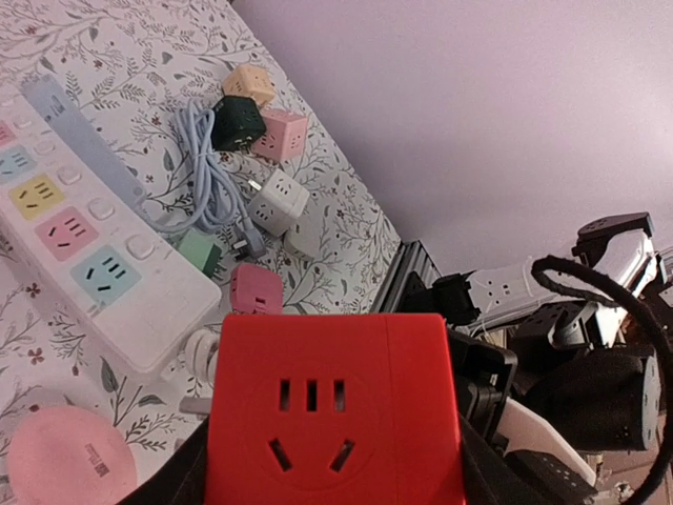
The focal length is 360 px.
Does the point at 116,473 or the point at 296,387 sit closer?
the point at 296,387

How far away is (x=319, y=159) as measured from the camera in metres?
0.638

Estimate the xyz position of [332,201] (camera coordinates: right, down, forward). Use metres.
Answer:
(-0.001, -0.080, 0.618)

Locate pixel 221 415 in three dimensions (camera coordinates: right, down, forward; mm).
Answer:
(-26, 39, 75)

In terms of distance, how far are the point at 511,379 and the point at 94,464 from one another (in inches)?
10.99

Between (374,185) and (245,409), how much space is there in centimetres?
75.2

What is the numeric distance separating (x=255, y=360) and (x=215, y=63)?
570 millimetres

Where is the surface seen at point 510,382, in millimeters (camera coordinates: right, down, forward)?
(88, 67, 154)

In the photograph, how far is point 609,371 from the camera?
158 mm

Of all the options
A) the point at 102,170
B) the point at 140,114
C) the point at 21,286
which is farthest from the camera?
the point at 140,114

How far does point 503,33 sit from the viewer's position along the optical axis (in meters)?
0.536

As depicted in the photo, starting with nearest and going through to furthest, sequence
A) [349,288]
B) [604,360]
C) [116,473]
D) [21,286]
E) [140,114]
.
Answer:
[604,360] → [116,473] → [21,286] → [140,114] → [349,288]

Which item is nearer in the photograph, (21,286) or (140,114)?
(21,286)

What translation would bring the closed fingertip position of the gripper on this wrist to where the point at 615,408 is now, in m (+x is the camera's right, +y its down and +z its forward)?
(0.158, 0.037, 0.051)

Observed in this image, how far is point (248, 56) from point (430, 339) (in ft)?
2.180

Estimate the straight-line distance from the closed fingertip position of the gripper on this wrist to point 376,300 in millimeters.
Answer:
518

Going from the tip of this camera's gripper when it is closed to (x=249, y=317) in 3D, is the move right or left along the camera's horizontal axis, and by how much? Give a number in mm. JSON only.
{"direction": "left", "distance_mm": 22}

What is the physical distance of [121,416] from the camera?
0.802ft

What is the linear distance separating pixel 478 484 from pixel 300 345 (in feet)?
0.179

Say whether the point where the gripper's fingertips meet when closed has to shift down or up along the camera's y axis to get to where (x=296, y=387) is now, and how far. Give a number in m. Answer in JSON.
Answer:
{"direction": "up", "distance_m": 0.020}

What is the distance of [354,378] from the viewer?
0.082 meters

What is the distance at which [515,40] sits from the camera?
1.751 feet

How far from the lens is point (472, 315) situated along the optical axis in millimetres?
559

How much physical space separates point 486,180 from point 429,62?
0.268 metres

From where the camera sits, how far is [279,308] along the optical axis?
41.3 cm

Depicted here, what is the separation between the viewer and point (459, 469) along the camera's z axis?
2.70 inches
